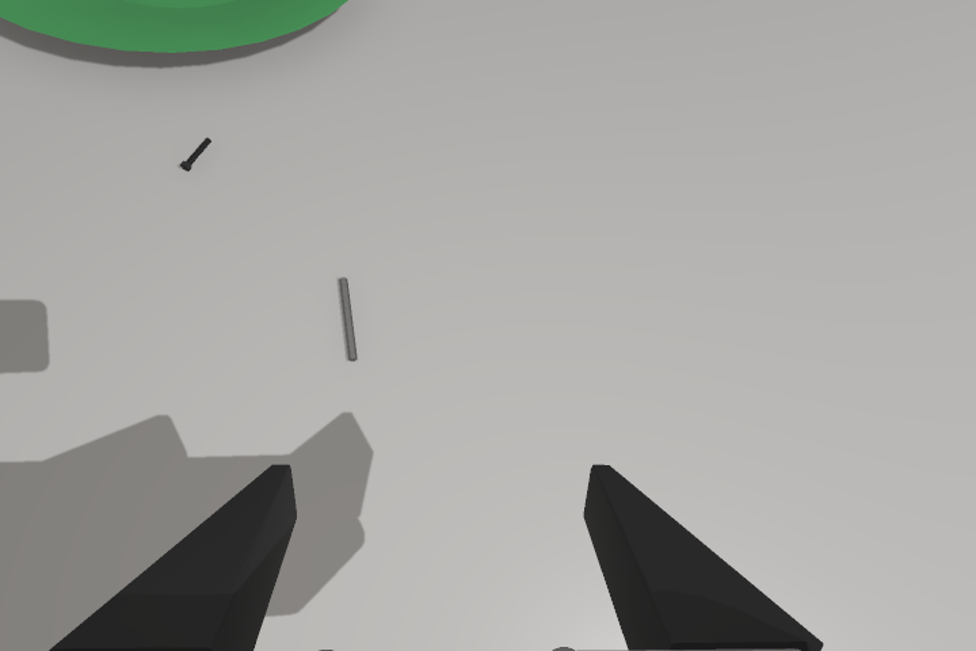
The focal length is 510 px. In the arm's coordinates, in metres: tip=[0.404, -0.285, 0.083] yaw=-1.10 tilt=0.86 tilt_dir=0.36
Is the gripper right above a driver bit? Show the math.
Driver bit: pixel (347, 319)
Spot straight below the gripper: (409, 518)
Offset right in the image ≈ -0.032 m
Offset up in the image ≈ 0.083 m
Image right, in the arm's axes = (cos(yaw), sin(yaw)) = (cos(-1.10), sin(-1.10)) = (0.454, -0.891)
Image up, in the arm's axes = (-sin(yaw), cos(yaw)) = (0.891, 0.454)
Move = offset right × image right + offset up × image up = -0.032 × (0.454, -0.891) + 0.083 × (0.891, 0.454) = (0.059, 0.066) m
New position = tip + move = (0.404, -0.285) + (0.059, 0.066) = (0.463, -0.219) m
Length of the move = √(0.059² + 0.066²) = 0.089 m
Lined up (within 0.02 m)? 0.089 ≥ 0.02, so no
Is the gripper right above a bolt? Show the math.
Bolt: pixel (195, 155)
Spot straight below the gripper: (409, 518)
Offset right in the image ≈ -0.112 m
Offset up in the image ≈ 0.167 m
Image right, in the arm's axes = (cos(yaw), sin(yaw)) = (cos(-1.10), sin(-1.10)) = (0.454, -0.891)
Image up, in the arm's axes = (-sin(yaw), cos(yaw)) = (0.891, 0.454)
Move = offset right × image right + offset up × image up = -0.112 × (0.454, -0.891) + 0.167 × (0.891, 0.454) = (0.098, 0.176) m
New position = tip + move = (0.404, -0.285) + (0.098, 0.176) = (0.502, -0.109) m
Length of the move = √(0.098² + 0.176²) = 0.201 m
Lined up (within 0.02 m)? 0.201 ≥ 0.02, so no
